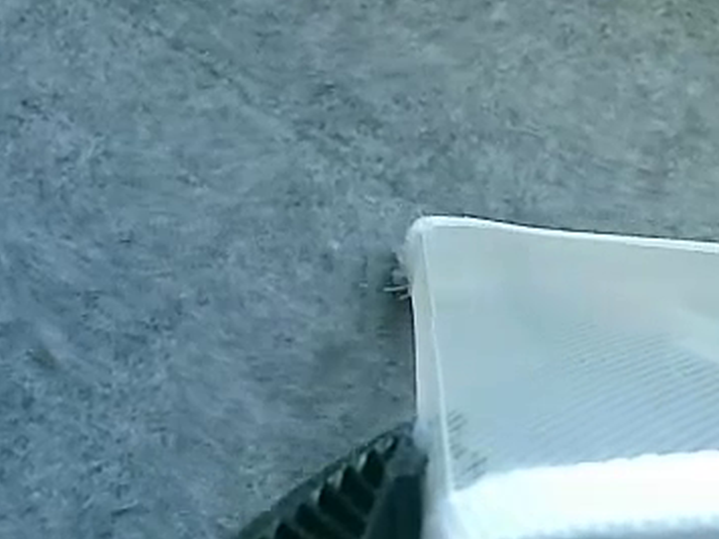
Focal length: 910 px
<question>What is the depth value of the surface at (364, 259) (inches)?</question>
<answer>about 12.0 inches</answer>
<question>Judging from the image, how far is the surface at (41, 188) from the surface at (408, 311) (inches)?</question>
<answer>about 5.1 inches</answer>
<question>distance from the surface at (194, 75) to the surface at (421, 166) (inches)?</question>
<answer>about 3.4 inches</answer>
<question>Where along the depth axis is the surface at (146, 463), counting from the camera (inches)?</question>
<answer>about 11.1 inches</answer>
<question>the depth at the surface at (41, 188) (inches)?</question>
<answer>about 12.6 inches</answer>
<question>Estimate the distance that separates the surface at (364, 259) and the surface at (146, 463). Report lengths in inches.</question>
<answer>about 3.6 inches</answer>
